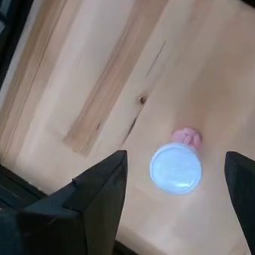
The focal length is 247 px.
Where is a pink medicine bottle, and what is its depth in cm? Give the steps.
Position in the image: (175, 166)
Edge pixels: (151, 160), (199, 160)
Size in pixels = 199 - 151 = 48 px
True size ≈ 2.4 cm
Distance = focal length * true size / size in pixels = 247 * 2.4 / 48 = 12.3 cm
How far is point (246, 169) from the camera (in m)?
0.09
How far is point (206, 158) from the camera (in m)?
0.18
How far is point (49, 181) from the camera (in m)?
0.21
